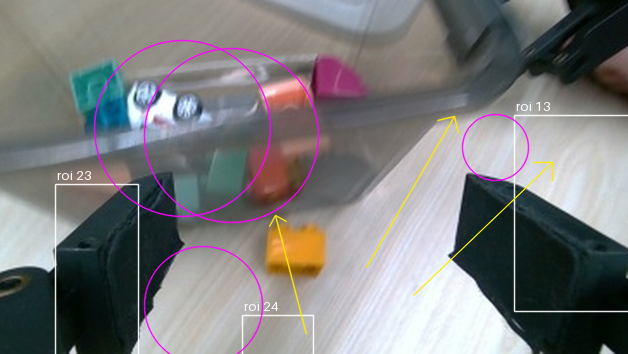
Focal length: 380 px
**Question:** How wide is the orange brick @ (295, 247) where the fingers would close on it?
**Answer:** ~3.2 centimeters

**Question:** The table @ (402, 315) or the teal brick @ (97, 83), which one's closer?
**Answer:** the table

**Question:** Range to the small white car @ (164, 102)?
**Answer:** ~22.3 centimeters

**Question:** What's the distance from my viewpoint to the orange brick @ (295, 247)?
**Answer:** ~20.4 centimeters

